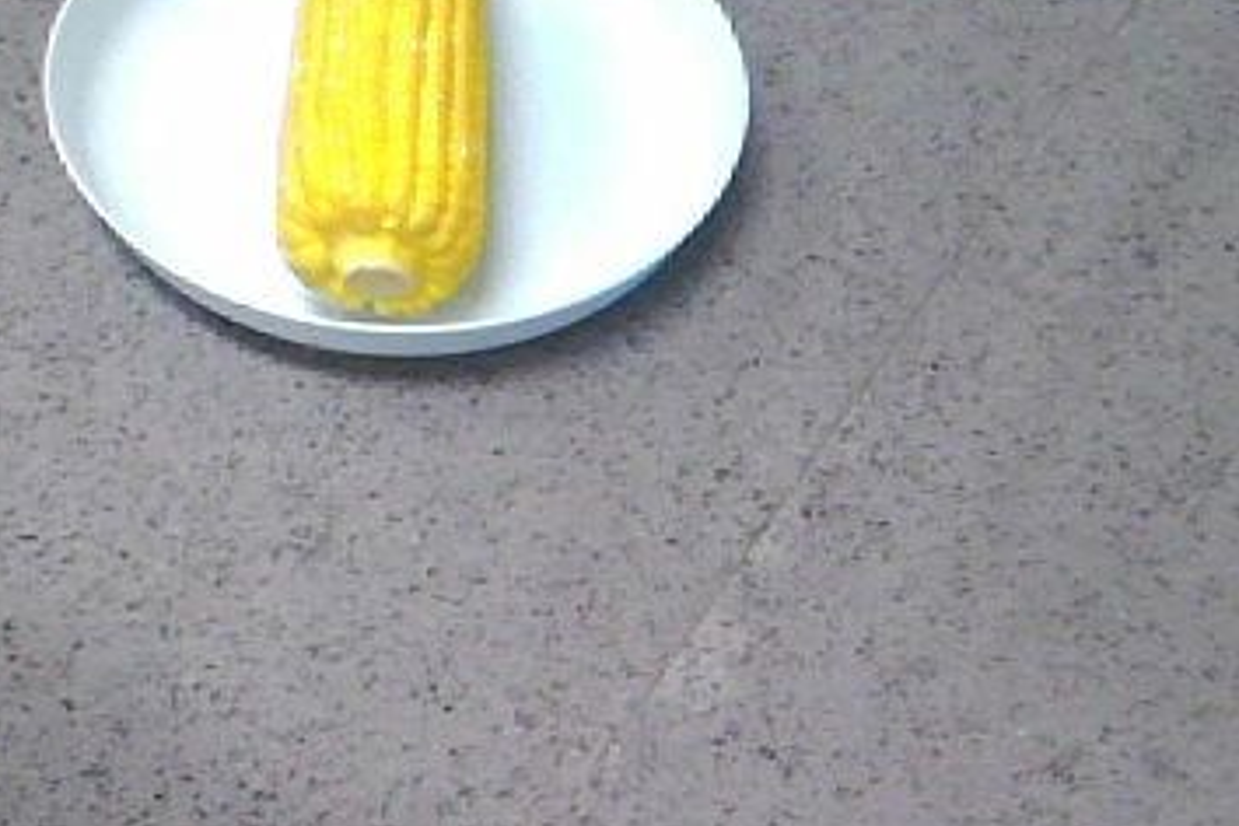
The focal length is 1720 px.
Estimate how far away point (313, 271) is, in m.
0.41
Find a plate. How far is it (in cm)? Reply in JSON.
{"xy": [621, 78], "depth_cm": 48.3}
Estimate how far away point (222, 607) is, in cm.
38.3
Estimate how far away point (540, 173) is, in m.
0.46
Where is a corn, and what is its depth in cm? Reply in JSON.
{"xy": [386, 124], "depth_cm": 40.4}
